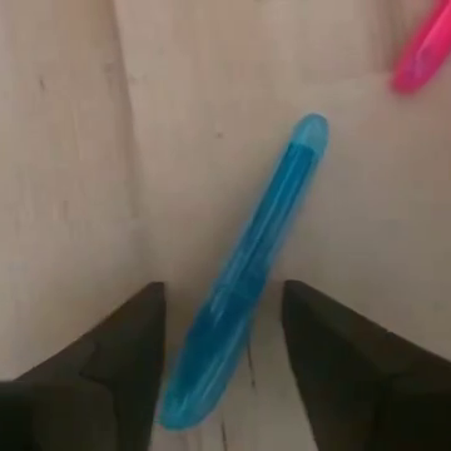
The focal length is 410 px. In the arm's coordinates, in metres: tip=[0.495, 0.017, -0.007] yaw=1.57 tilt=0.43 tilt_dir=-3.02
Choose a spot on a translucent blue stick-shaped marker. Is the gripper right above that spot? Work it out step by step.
Translucent blue stick-shaped marker: at (249, 266)
Spot straight below the gripper: (228, 296)
Offset right in the picture ≈ 0.006 m
Offset up in the picture ≈ 0.009 m
Picture right, in the arm's axes = (cos(yaw), sin(yaw)) = (cos(1.57), sin(1.57)) = (0.001, 1.000)
Picture up, in the arm's axes = (-sin(yaw), cos(yaw)) = (-1.000, 0.001)
Move = offset right × picture right + offset up × picture up = 0.006 × (0.001, 1.000) + 0.009 × (-1.000, 0.001) = (-0.009, 0.006) m
New position = tip + move = (0.495, 0.017) + (-0.009, 0.006) = (0.486, 0.023) m
Length of the move = √((-0.009)² + 0.006²) = 0.011 m
Lined up (within 0.02 m)? 0.011 < 0.02, so yes
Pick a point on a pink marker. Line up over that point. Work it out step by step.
Pink marker: at (434, 46)
Spot straight below the gripper: (228, 296)
Offset right in the picture ≈ 0.055 m
Offset up in the picture ≈ 0.067 m
Picture right, in the arm's axes = (cos(yaw), sin(yaw)) = (cos(1.57), sin(1.57)) = (0.001, 1.000)
Picture up, in the arm's axes = (-sin(yaw), cos(yaw)) = (-1.000, 0.001)
Move = offset right × picture right + offset up × picture up = 0.055 × (0.001, 1.000) + 0.067 × (-1.000, 0.001) = (-0.067, 0.055) m
New position = tip + move = (0.495, 0.017) + (-0.067, 0.055) = (0.428, 0.072) m
Length of the move = √((-0.067)² + 0.055²) = 0.087 m
Lined up already (within 0.02 m)? 0.087 ≥ 0.02, so no
